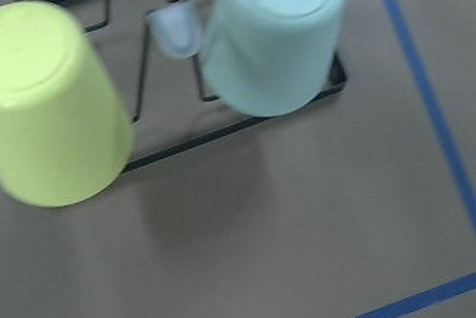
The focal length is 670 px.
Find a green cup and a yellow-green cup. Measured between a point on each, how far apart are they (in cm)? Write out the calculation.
Green cup: pixel (279, 16), depth ≈ 30.8 cm
Yellow-green cup: pixel (41, 103), depth ≈ 29.4 cm
Offset in the image plane ≈ 11.3 cm
Depth offset = 30.8 − 29.4 = 1.4 cm
Straight-line distance = √(offset in the image plane² + depth offset²) = √(11.3² + 1.4²) = 11.4 cm
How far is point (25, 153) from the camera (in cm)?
31.4
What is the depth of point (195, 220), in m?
0.455
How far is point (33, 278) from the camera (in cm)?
43.8
